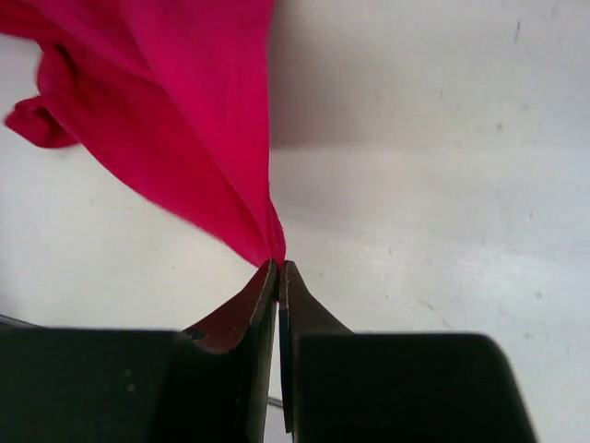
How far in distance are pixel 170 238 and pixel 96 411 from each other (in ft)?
1.369

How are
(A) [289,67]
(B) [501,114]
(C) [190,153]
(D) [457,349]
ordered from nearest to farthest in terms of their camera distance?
1. (D) [457,349]
2. (B) [501,114]
3. (A) [289,67]
4. (C) [190,153]

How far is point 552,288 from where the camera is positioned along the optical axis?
11.33 inches

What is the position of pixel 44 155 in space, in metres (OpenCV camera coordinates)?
(-0.337, -0.096, 0.481)

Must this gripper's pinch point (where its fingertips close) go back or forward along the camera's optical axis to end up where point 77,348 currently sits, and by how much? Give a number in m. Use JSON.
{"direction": "back", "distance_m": 0.117}

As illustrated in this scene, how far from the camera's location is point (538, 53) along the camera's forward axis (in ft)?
0.866

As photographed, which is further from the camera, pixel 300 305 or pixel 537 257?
pixel 537 257

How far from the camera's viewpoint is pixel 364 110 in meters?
0.317

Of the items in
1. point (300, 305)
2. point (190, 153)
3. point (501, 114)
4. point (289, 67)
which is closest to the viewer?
point (300, 305)

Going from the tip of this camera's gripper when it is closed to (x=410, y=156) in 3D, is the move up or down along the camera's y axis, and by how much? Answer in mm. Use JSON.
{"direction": "up", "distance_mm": 77}

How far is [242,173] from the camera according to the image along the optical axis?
0.870ft

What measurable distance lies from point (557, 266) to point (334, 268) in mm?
185

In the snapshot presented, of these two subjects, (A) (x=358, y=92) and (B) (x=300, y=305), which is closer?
(B) (x=300, y=305)

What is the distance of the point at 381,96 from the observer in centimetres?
31.0

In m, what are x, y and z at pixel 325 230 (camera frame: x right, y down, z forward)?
(0.030, 0.003, 0.351)

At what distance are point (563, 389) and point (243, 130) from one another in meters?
0.336

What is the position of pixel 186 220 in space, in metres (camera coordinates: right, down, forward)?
(-0.122, -0.008, 0.407)

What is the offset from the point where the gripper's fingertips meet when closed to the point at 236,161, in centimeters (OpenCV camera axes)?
(-3.7, -6.5, 11.8)

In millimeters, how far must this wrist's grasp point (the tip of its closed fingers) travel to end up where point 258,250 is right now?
229

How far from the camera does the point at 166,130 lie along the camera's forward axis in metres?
0.383

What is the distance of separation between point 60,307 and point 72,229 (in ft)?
0.424

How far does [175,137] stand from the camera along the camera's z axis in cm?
38.2

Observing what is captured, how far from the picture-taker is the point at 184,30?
0.289 meters

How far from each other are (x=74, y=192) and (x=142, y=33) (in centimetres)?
27.1

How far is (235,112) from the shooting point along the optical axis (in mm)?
275

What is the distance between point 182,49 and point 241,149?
0.099 meters

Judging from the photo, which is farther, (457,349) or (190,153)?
(190,153)
